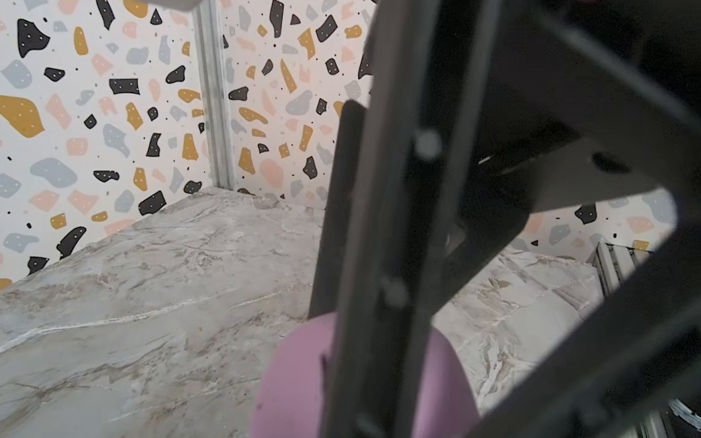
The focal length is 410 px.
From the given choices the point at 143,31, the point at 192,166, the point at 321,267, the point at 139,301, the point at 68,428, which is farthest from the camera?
the point at 192,166

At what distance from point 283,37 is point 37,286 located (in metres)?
0.521

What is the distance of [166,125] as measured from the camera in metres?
0.745

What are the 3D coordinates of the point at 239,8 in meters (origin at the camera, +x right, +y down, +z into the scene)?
(-0.204, -0.361, 0.751)

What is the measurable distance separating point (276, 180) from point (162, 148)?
22.1 cm

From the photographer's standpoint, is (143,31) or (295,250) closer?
(295,250)

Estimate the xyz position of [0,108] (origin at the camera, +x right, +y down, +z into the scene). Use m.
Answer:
(-0.430, -0.128, 0.513)

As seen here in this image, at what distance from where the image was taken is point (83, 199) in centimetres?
63.0

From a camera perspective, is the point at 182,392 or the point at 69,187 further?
the point at 69,187

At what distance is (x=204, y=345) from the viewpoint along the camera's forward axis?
43.9 centimetres

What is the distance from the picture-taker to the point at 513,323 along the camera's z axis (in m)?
0.475

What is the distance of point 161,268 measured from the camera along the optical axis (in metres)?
0.570

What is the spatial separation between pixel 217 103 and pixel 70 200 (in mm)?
318

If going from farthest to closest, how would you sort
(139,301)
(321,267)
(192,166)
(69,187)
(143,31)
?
(192,166) → (143,31) → (69,187) → (139,301) → (321,267)

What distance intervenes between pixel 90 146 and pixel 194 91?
0.738 feet

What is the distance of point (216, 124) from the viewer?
834mm

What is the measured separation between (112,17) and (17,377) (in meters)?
0.478

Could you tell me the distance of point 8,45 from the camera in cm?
50.7

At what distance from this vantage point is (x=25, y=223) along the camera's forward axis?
0.562m

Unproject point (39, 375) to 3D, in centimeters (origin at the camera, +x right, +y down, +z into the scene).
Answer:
(-29.8, 14.0, 40.1)

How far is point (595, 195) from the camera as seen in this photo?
0.096 meters

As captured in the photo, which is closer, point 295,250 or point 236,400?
point 236,400

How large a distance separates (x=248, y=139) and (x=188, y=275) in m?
0.371
